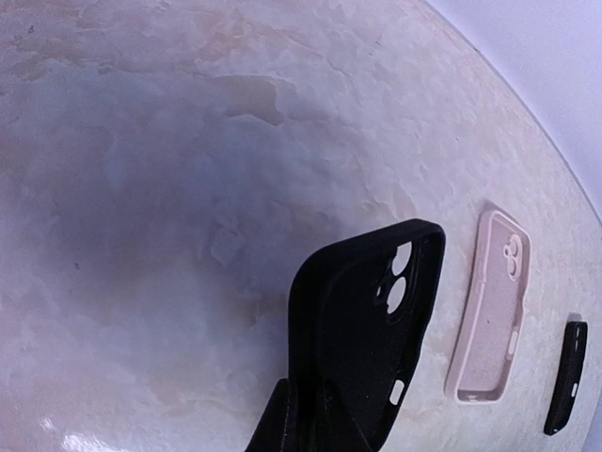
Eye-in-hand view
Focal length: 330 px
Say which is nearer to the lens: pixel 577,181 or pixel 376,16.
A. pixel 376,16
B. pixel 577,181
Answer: A
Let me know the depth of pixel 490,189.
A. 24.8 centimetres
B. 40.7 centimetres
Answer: A
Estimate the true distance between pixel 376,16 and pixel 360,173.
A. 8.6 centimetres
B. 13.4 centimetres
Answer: B
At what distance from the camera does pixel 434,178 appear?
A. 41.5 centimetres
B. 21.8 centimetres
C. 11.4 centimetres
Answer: B
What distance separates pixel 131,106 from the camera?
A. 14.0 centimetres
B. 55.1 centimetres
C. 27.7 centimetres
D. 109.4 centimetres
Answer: A
